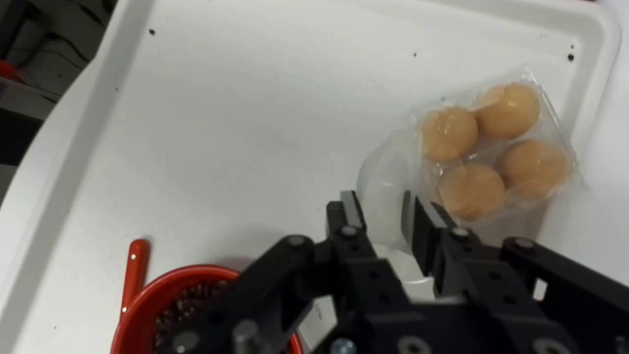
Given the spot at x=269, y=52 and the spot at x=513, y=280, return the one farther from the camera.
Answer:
The spot at x=269, y=52.
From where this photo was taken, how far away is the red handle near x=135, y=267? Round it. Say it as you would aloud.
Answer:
Thirty-five centimetres.
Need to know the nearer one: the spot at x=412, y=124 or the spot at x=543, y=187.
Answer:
The spot at x=543, y=187.
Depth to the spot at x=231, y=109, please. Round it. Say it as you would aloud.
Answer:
Thirty-seven centimetres.
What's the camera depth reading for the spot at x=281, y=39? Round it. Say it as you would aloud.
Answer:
Thirty-six centimetres.
